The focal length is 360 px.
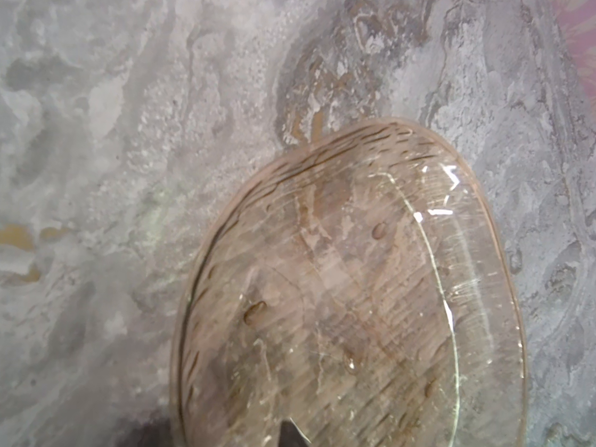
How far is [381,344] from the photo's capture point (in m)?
0.15

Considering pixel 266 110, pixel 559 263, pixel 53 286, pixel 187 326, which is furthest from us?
pixel 559 263

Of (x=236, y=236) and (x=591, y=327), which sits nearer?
(x=236, y=236)

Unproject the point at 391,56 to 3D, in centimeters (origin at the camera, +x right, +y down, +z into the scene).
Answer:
(3.7, -6.6, 16.6)

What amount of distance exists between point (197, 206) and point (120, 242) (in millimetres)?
25

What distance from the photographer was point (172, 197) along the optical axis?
99mm

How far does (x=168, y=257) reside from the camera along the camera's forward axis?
3.79 inches

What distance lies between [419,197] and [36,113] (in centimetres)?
14.6

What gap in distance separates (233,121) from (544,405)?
0.720 ft

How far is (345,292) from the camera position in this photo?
137 mm

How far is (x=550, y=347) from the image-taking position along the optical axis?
0.23 meters

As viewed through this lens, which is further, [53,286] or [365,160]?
[365,160]

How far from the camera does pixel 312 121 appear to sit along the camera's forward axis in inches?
5.30

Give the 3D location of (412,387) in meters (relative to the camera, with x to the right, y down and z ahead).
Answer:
(0.044, 0.062, 0.155)

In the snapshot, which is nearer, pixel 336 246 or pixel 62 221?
pixel 62 221

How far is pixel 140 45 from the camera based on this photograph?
9.7 centimetres

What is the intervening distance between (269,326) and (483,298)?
0.12 metres

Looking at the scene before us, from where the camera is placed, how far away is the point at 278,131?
124mm

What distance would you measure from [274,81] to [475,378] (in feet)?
0.50

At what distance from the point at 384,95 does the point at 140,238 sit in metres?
0.12

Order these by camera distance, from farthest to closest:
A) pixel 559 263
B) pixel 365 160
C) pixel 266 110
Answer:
pixel 559 263 > pixel 365 160 > pixel 266 110

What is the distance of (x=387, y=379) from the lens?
147mm

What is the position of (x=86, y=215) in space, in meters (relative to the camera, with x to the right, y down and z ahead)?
(-0.054, -0.002, 0.083)
